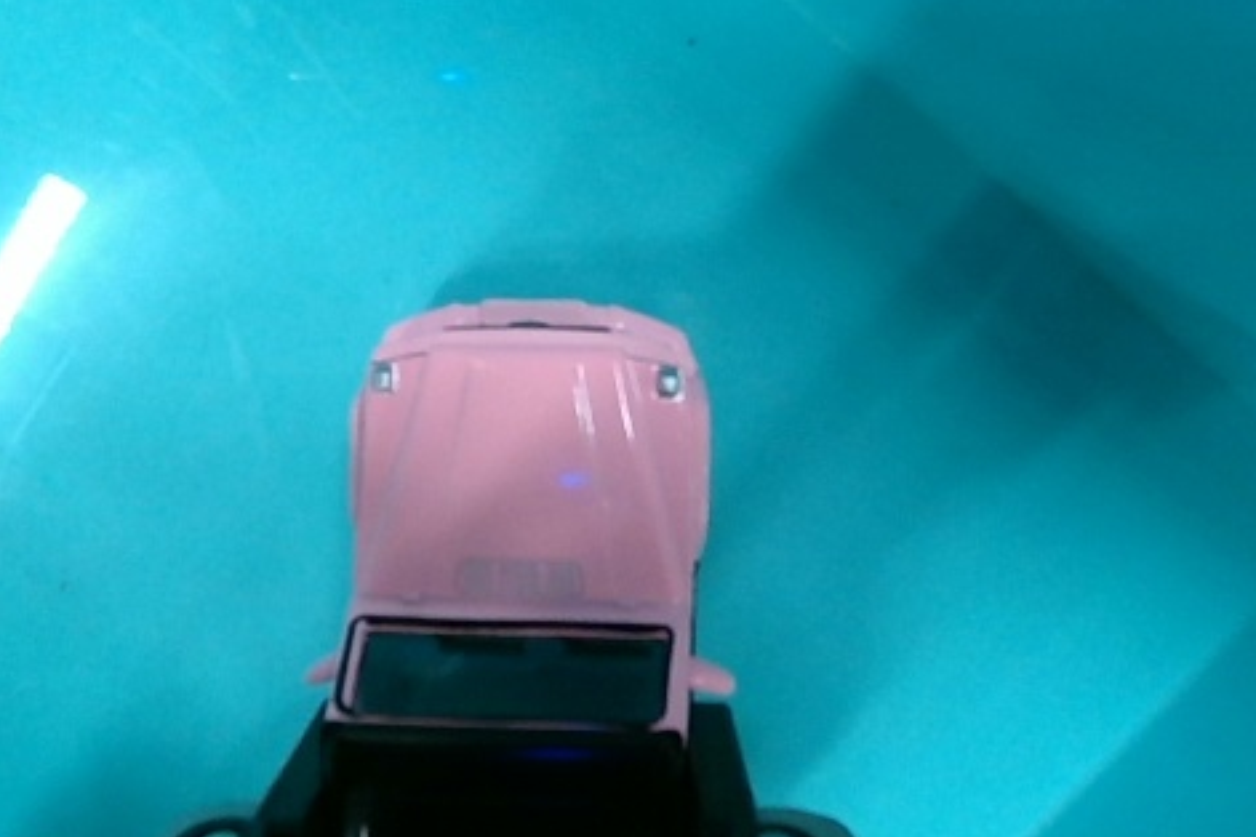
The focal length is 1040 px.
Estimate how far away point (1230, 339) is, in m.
0.173
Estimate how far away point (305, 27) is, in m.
0.155
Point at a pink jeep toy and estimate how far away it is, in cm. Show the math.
Pixel: (529, 483)
Edges: (352, 507), (704, 523)
Size in the image = √((704 − 352)² + (523 − 507)²) = 352 px
True size ≈ 5.0 cm
Distance from the camera = focal length × true size ÷ size in the image = 1040 × 5.0 ÷ 352 = 14.8 cm
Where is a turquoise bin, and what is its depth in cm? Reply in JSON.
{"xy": [993, 83], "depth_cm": 14.8}
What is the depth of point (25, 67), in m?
0.153
